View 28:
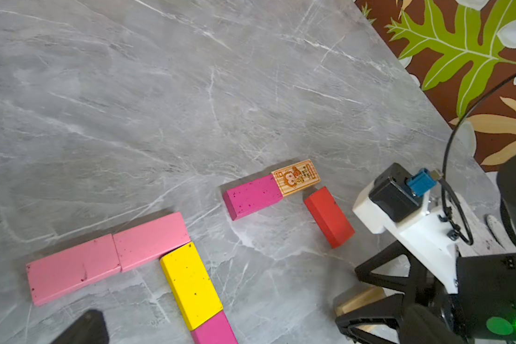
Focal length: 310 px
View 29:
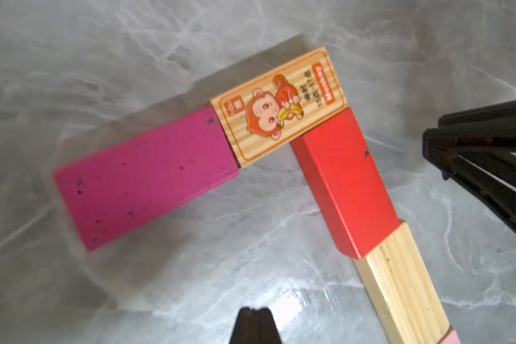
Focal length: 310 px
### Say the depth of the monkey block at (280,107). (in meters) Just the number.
0.134

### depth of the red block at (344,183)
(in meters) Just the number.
0.143

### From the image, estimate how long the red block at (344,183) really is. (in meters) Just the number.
0.060

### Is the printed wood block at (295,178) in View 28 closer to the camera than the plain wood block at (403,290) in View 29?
no

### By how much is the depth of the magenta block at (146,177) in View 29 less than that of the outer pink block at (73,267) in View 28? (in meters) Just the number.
0.125

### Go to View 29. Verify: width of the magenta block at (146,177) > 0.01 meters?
yes

